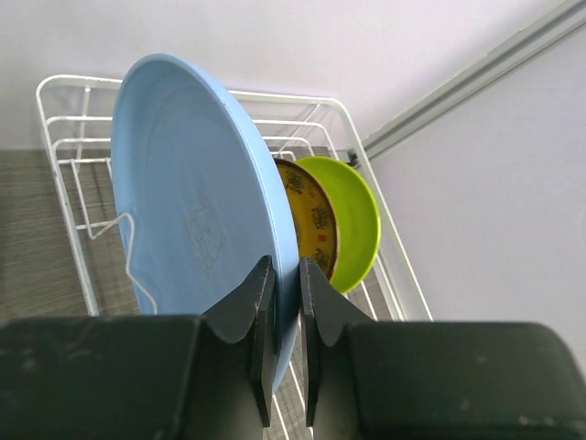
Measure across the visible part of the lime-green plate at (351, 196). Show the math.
Real size ≈ 12.7 cm
Edges: (329, 158), (363, 278)
Size in the image = √((363 - 329)² + (278 - 158)²) = 125 px
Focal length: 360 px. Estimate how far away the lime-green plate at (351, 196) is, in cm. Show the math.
Distance = focal length · real size / size in the image = 360 · 12.7 / 125 = 36.6 cm
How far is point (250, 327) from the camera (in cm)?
7.3
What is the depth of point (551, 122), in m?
0.429
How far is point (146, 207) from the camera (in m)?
0.227
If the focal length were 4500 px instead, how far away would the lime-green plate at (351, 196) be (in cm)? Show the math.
Distance = focal length · real size / size in the image = 4500 · 12.7 / 125 = 457.2 cm
